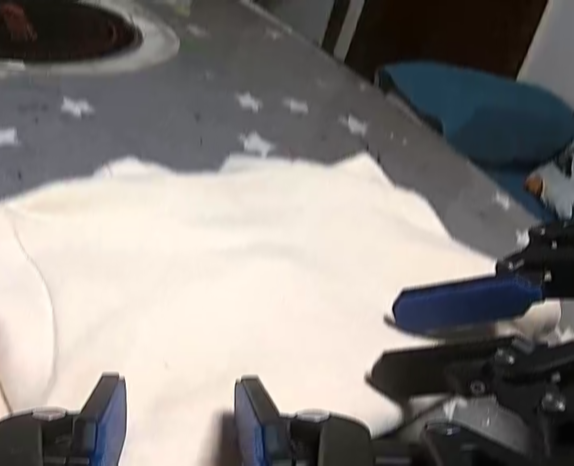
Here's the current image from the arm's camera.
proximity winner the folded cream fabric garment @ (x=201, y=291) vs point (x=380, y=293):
The folded cream fabric garment @ (x=201, y=291)
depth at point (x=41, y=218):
0.223 m
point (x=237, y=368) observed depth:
0.193 m
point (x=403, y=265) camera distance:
0.292 m
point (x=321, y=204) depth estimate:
0.309 m
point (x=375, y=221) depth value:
0.315 m
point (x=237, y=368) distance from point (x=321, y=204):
0.134 m
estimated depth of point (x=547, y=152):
1.574 m
